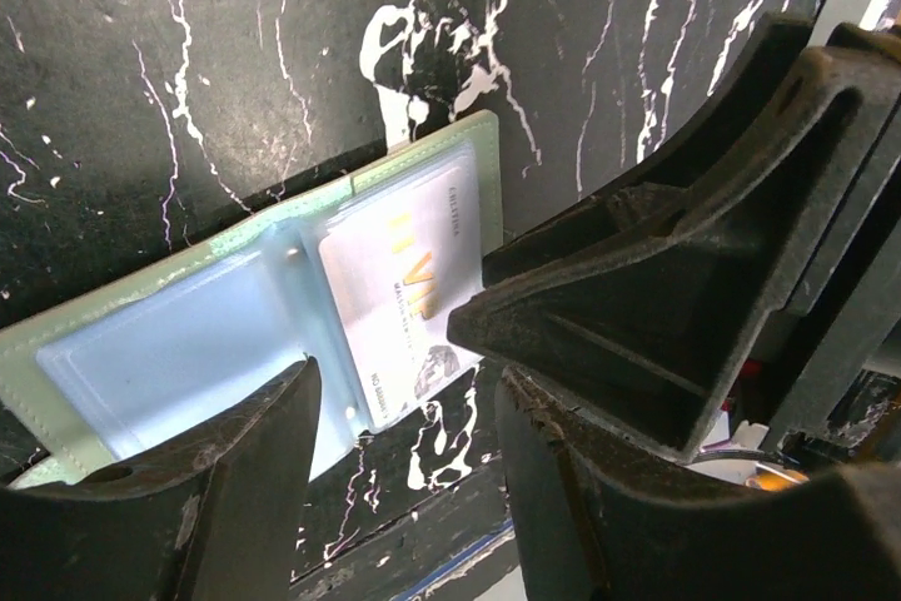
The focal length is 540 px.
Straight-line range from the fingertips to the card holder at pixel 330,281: 4 centimetres.
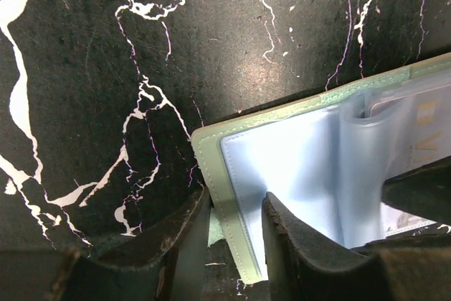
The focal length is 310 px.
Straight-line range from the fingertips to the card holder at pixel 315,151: 4 centimetres.
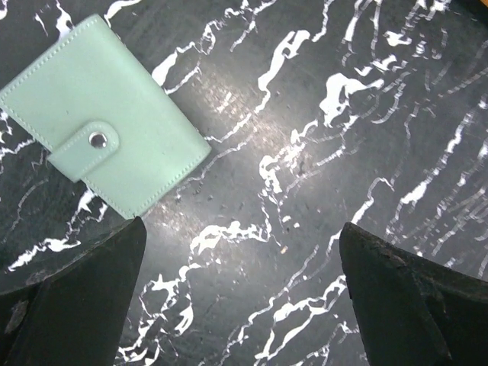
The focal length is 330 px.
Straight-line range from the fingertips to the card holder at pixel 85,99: 12 centimetres.
